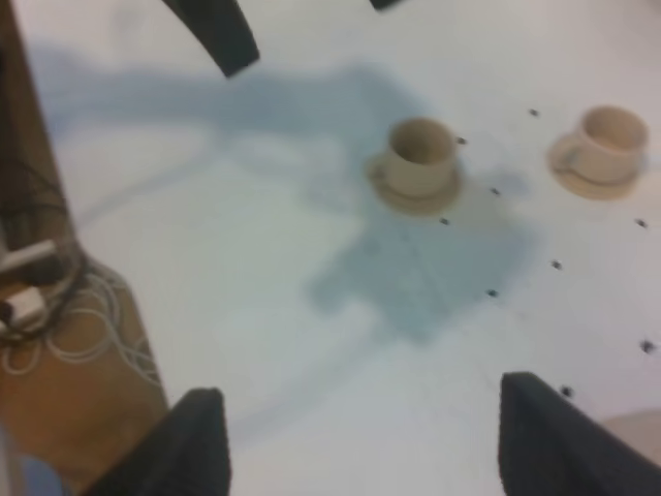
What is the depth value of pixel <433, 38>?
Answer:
approximately 624 mm
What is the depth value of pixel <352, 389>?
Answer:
approximately 411 mm
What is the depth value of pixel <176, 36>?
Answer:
approximately 612 mm
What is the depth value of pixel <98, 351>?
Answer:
approximately 1145 mm
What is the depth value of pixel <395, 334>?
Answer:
approximately 434 mm
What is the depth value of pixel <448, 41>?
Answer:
approximately 622 mm
